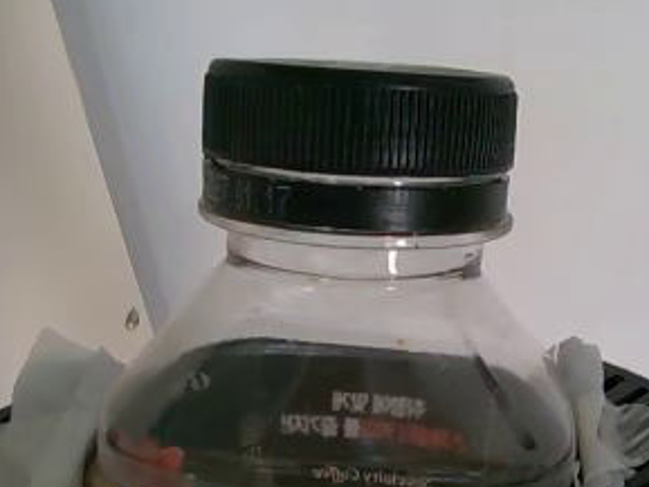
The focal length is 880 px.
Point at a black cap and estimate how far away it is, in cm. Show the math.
Position in the image: (423, 138)
Edge pixels: (353, 231), (362, 65)
Span in pixels = √((362 − 353)² + (231 − 65)²) = 166 px
Physical span ≈ 1.7 cm
Distance = focal length × physical span ÷ span in pixels = 880 × 1.7 ÷ 166 = 9.0 cm
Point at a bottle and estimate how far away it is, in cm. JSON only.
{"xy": [328, 485], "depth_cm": 9.0}
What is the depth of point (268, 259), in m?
0.102
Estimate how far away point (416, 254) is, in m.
0.101
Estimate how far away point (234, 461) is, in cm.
9.2
